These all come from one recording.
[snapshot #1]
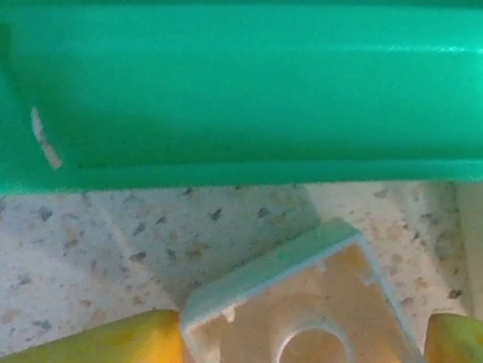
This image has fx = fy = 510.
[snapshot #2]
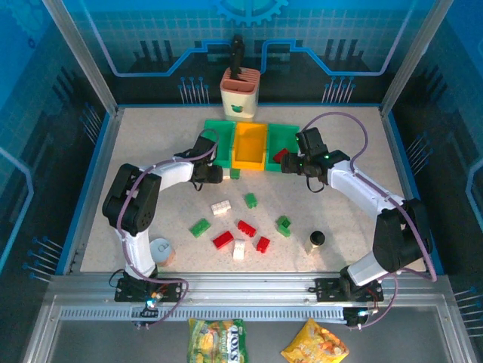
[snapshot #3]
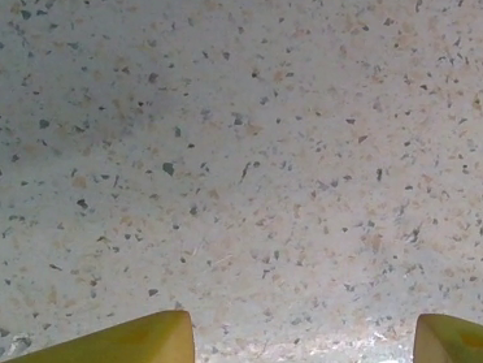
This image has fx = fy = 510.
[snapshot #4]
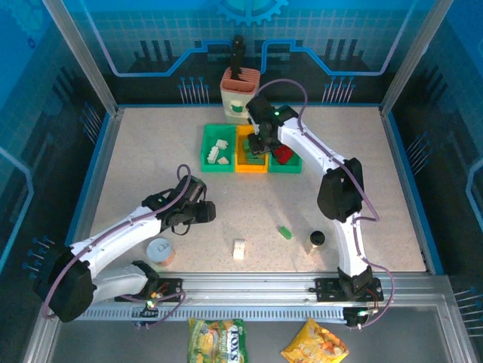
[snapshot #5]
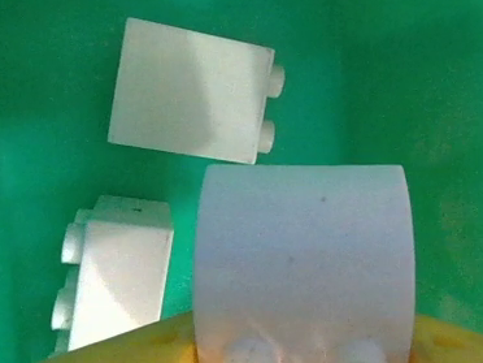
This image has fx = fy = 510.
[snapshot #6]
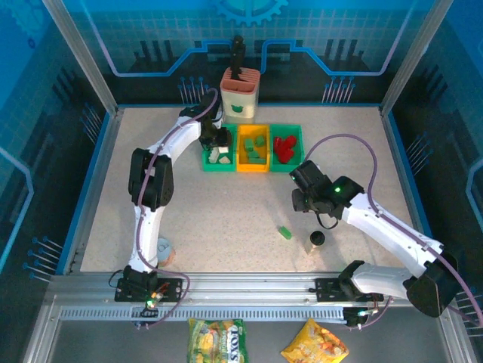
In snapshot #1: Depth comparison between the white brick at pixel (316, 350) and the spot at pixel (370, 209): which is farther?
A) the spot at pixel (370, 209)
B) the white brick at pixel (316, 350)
A) the spot at pixel (370, 209)
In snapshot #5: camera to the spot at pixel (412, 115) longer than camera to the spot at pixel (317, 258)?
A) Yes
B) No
A) Yes
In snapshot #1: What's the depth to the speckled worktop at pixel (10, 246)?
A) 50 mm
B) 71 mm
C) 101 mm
C) 101 mm
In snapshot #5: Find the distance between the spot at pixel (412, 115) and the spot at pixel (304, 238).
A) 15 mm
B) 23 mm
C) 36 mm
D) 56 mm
D) 56 mm
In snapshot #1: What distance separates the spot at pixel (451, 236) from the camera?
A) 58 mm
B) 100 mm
B) 100 mm
